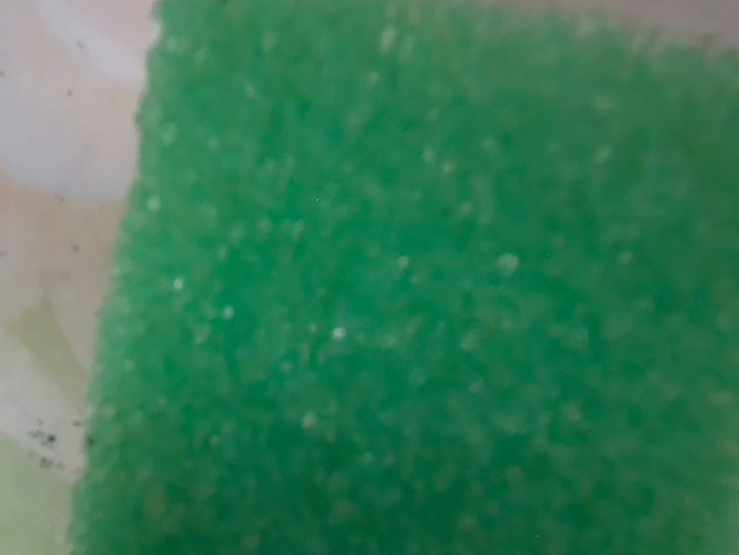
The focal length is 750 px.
Compute the norm of the vector from the point at (100, 45) to the point at (17, 497).
A. 60.9 cm
B. 6.6 cm
C. 13.9 cm
D. 29.1 cm
Answer: B
how far apart the point at (301, 323) and the point at (55, 376)
A. 5.9 cm
B. 3.0 cm
Answer: A
If I'm looking through this camera, how far away is the point at (17, 497)?
A. 18.2 cm
B. 10.9 cm
Answer: B
The point at (35, 238) to the point at (282, 81), how far?
A. 2.0 cm
B. 6.0 cm
C. 4.2 cm
D. 2.9 cm
Answer: B
Say whether the point at (100, 45) is located less than 6.3 cm from the camera that shot this.
A. Yes
B. No
Answer: B
How far does the point at (35, 238) lie from the point of view of this shot?
A. 16.3 cm
B. 5.3 cm
C. 7.7 cm
D. 11.2 cm
Answer: D
